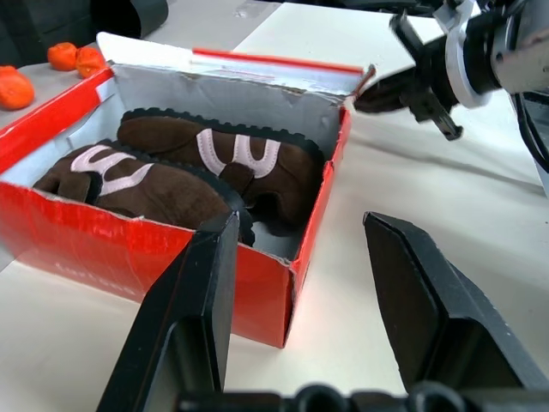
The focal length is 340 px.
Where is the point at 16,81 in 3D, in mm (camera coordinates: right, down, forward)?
(-293, -140, 379)

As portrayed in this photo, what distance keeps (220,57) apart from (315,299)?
22.6cm

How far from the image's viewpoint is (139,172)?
0.221 m

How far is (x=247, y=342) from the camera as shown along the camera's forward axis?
19.9cm

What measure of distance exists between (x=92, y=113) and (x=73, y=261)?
0.441ft

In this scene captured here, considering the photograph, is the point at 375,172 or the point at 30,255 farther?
the point at 375,172

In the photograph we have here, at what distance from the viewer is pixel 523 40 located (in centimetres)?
21.8

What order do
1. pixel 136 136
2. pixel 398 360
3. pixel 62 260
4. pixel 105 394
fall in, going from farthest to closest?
pixel 136 136 > pixel 62 260 > pixel 398 360 > pixel 105 394

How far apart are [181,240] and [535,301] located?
22.6 cm

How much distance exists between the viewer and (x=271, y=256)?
141mm

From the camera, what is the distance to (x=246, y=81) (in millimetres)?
265

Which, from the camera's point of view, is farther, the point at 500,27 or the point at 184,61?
the point at 184,61

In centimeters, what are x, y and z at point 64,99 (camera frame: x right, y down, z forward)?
(-15.6, -7.8, 24.8)

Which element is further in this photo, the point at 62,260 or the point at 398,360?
the point at 62,260

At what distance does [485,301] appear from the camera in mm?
64

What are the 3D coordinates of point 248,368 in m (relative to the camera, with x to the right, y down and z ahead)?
(-0.015, 0.091, 0.187)

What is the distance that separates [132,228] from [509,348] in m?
0.144

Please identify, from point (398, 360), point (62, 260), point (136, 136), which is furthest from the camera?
point (136, 136)

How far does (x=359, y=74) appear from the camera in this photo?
298mm

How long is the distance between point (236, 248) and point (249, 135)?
0.150 metres

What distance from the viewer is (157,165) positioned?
0.222 metres

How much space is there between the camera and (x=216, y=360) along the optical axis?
0.215ft

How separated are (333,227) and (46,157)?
21.7 cm
